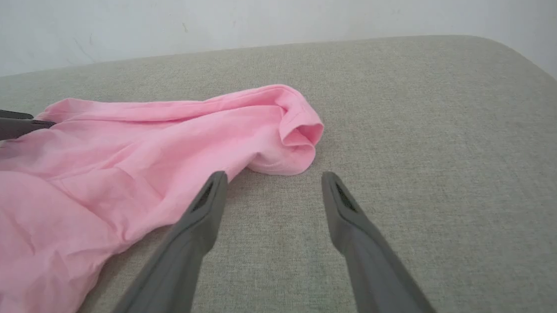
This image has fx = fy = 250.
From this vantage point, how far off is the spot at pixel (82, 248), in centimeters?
15.1
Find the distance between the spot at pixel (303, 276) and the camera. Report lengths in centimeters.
15.4
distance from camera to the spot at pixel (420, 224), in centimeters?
16.6
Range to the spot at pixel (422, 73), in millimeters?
285
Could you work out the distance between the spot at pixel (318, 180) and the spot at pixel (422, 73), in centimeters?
20.4
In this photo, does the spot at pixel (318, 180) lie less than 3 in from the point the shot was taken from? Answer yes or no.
no
